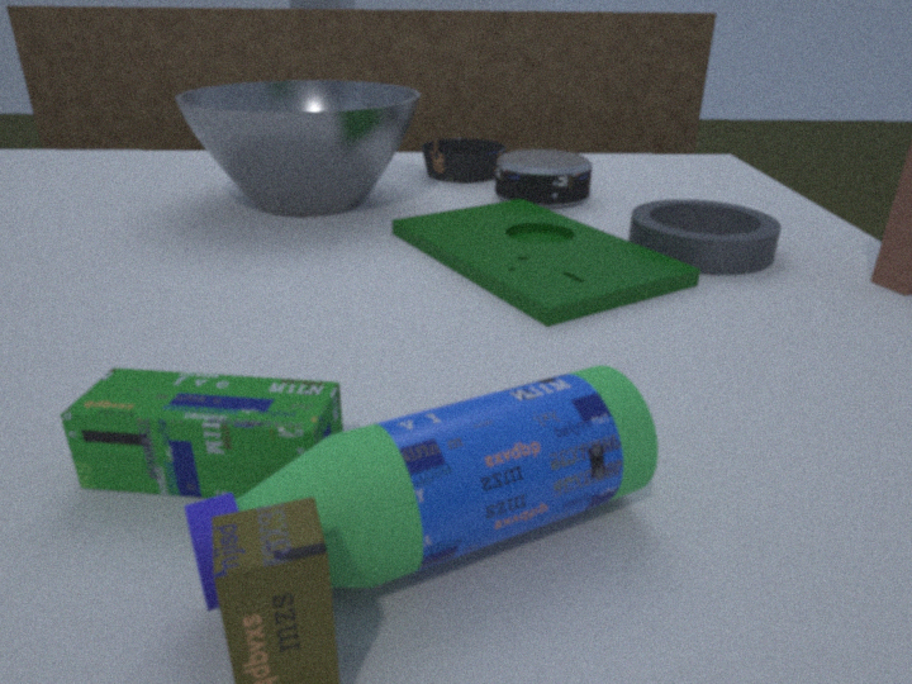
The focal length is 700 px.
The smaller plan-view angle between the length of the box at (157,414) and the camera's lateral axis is 6 degrees.
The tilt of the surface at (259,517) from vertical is 90 degrees.
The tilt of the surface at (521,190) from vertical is 0 degrees.
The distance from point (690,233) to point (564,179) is 15.2 cm.
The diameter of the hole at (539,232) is 5.0 cm.
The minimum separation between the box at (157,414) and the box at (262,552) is 6.0 cm.
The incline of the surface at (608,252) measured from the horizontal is 0 degrees.
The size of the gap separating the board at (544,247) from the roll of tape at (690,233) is 0.5 cm.
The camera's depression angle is 27 degrees.
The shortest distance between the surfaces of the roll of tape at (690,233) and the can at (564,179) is 7.9 cm.
